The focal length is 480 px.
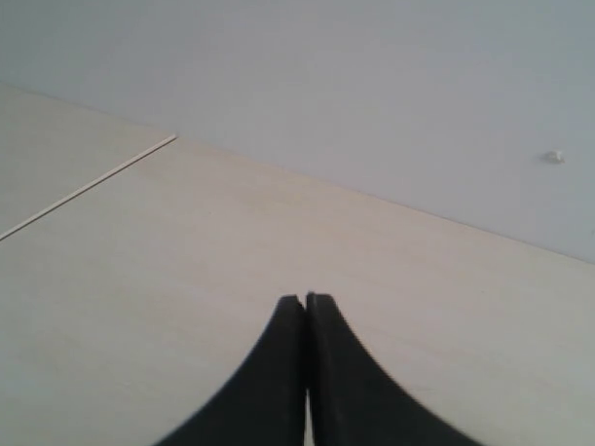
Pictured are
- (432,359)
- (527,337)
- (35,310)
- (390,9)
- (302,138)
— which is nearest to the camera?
(35,310)

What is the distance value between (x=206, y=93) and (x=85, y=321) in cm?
38.6

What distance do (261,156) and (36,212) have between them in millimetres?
308

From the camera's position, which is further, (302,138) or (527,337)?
(302,138)

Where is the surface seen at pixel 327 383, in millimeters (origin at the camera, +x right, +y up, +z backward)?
(5, -26, -79)

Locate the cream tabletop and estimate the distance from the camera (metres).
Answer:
[137,283], 0.435 metres

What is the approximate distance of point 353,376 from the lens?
8.1 centimetres

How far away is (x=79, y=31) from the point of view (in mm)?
672

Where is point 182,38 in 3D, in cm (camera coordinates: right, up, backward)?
(-15.3, 24.6, -63.3)

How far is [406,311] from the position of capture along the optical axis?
477mm

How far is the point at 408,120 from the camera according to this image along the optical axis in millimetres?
607

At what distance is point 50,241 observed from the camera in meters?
0.461

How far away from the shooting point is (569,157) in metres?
0.577

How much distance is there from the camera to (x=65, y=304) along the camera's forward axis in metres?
0.397

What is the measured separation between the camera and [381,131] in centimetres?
62.7

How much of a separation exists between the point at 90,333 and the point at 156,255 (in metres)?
0.112

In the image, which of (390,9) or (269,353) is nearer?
(269,353)

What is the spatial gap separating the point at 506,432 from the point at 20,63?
0.793 metres
